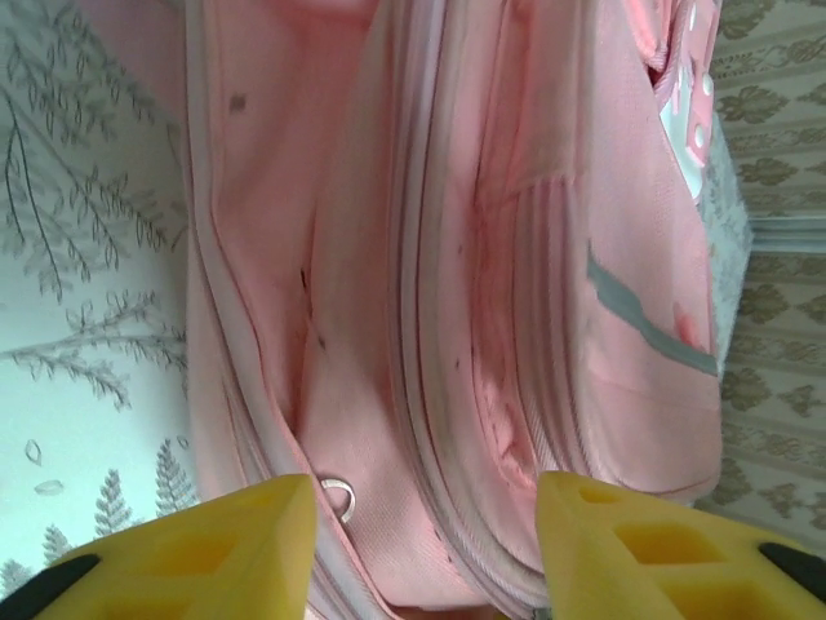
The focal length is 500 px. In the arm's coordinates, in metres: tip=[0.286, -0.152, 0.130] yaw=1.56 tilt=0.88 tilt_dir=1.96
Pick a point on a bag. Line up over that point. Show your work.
Bag: at (448, 293)
Where the gripper would land: (264, 422)
Offset right in the image: about 0.025 m
Offset up in the image: about 0.034 m
Image right, in the arm's axes = (cos(yaw), sin(yaw)) = (cos(1.56), sin(1.56)) = (0.011, 1.000)
Image up, in the arm's axes = (-sin(yaw), cos(yaw)) = (-1.000, 0.011)
Move = offset right * image right + offset up * image up = 0.025 * (0.011, 1.000) + 0.034 * (-1.000, 0.011) = (-0.034, 0.025) m
Goal = tip + move = (0.286, -0.152) + (-0.034, 0.025) = (0.252, -0.127) m
Length of the move = sqrt((-0.034)^2 + 0.025^2) = 0.042 m
Lined up before moving (within 0.02 m)? 0.042 >= 0.02, so no
